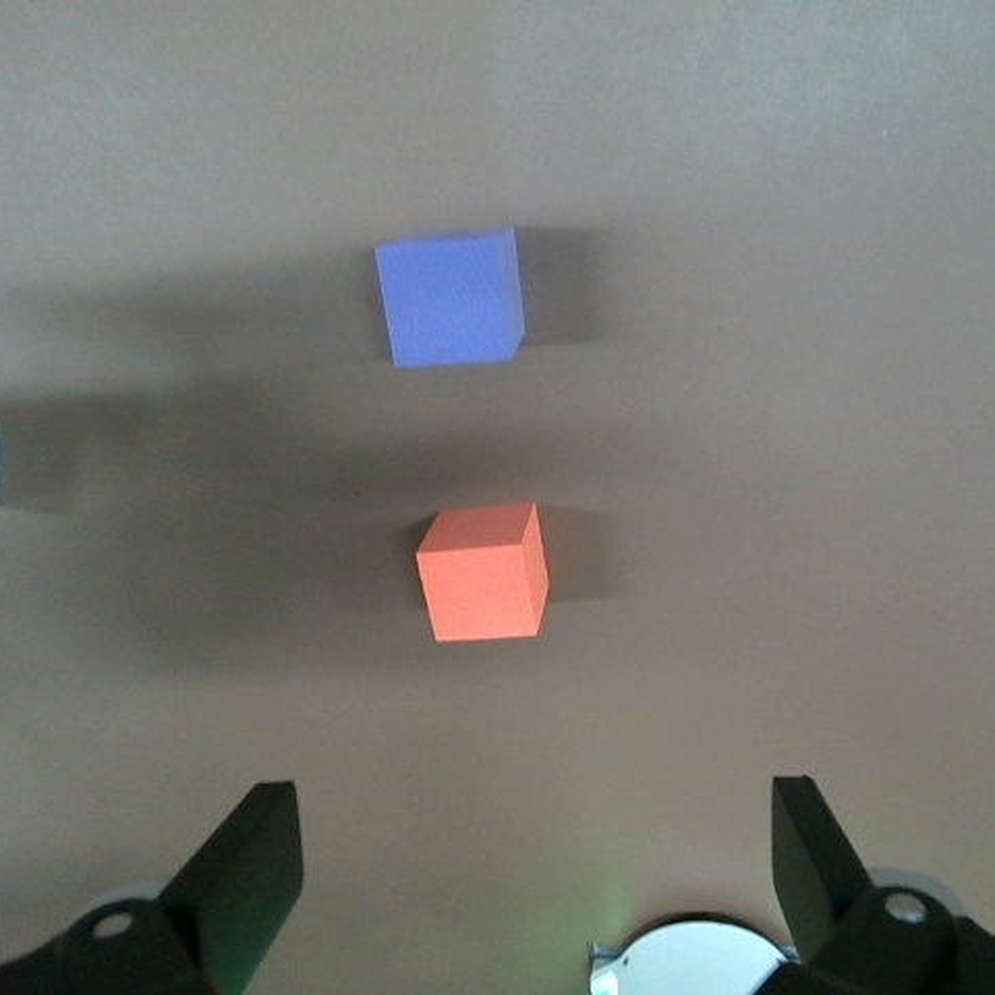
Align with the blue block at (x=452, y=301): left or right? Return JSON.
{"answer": "left"}

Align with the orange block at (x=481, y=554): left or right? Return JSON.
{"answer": "left"}

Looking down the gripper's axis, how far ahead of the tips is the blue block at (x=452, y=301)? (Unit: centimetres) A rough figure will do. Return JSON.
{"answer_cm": 24}

